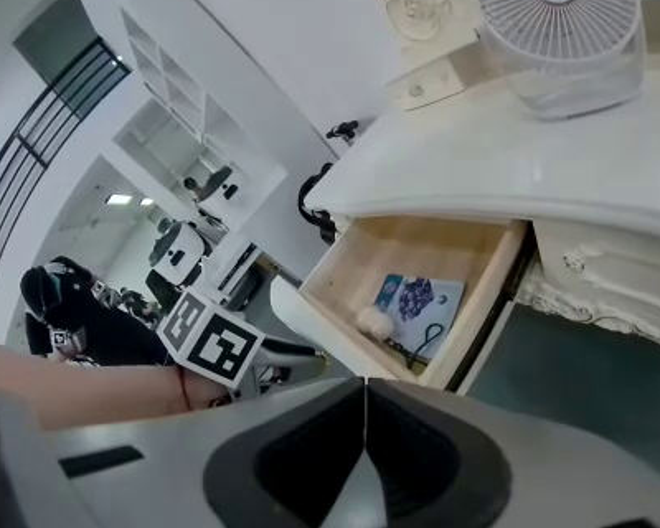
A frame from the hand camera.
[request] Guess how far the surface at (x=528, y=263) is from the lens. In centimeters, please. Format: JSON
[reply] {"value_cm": 22.4}
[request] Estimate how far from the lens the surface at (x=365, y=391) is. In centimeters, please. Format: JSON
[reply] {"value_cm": 9.6}
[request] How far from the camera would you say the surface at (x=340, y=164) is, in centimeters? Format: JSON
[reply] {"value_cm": 57.6}
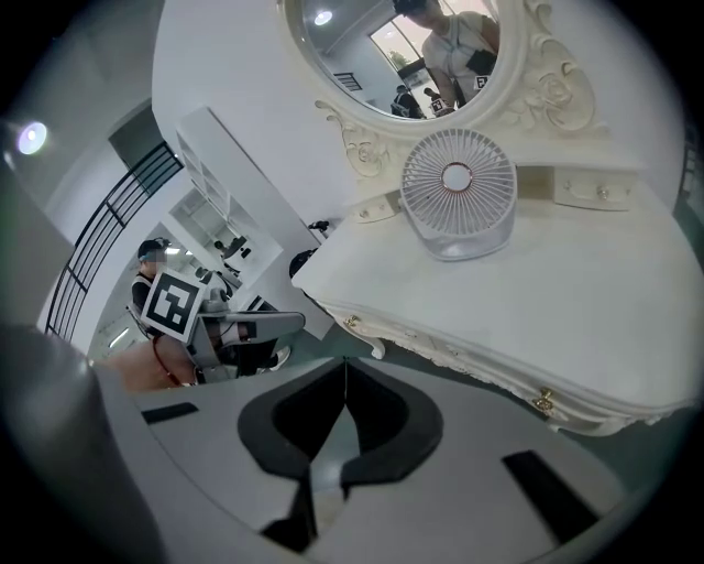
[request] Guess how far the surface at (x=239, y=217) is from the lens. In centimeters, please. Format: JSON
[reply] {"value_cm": 144.3}
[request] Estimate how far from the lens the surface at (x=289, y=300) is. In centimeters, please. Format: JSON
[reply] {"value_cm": 118.5}
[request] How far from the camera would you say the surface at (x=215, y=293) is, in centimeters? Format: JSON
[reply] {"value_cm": 18.4}
